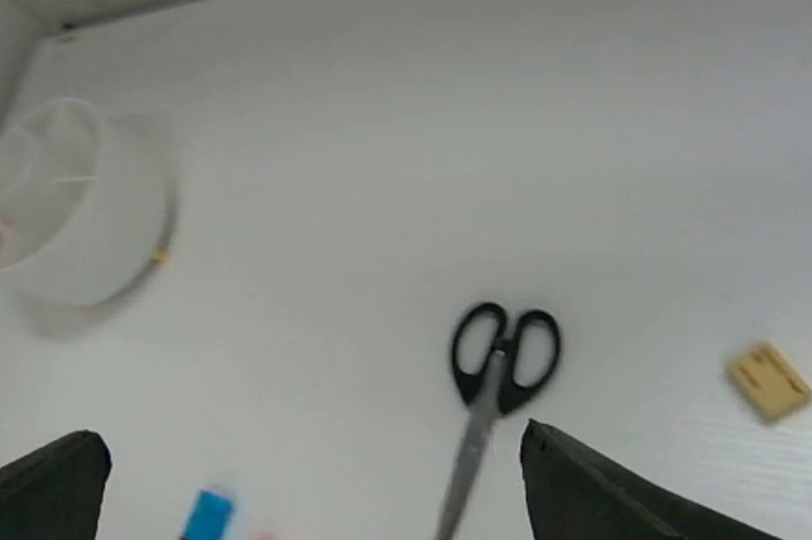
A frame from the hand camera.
| the block at pixel x=763, y=373 - width (cm) | 3.4 |
| the block at pixel x=763, y=373 camera depth (cm) | 34.0 |
